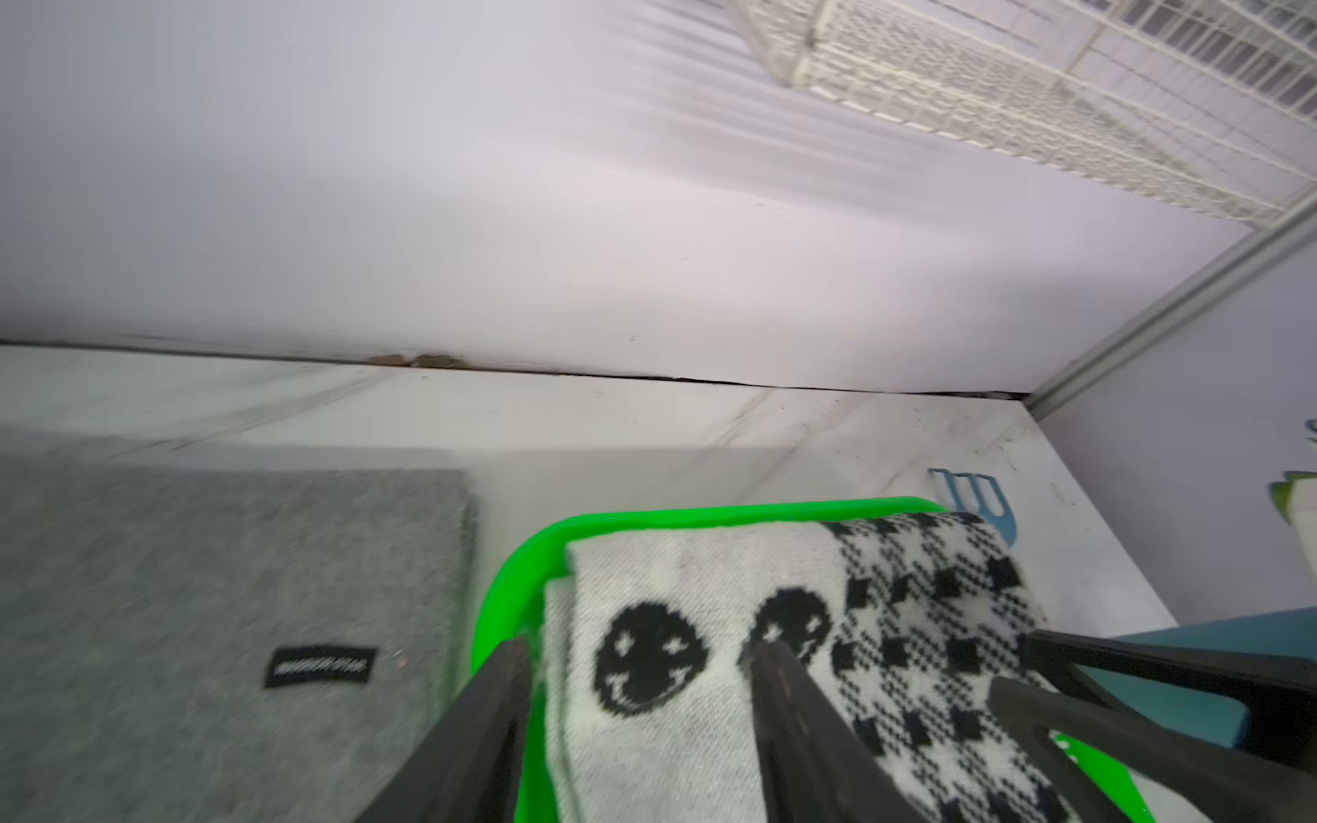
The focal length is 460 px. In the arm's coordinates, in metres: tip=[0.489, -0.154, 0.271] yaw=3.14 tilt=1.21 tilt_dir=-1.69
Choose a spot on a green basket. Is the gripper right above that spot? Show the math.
Green basket: at (514, 601)
Spot straight below the gripper: (548, 765)
Error right in the picture ≈ -0.030 m
Error up in the picture ≈ 0.066 m
Picture right, in the arm's axes = (cos(yaw), sin(yaw)) = (cos(3.14), sin(3.14)) = (-1.000, 0.002)
Picture up, in the arm's axes = (-sin(yaw), cos(yaw)) = (-0.002, -1.000)
Move = error right × picture right + error up × picture up = -0.030 × (-1.000, 0.002) + 0.066 × (-0.002, -1.000) = (0.030, -0.066) m
Goal = tip + move = (0.489, -0.154) + (0.030, -0.066) = (0.519, -0.220) m
Distance to move = √(0.030² + (-0.066)²) = 0.072 m
Lined up (within 0.02 m)? 0.072 ≥ 0.02, so no
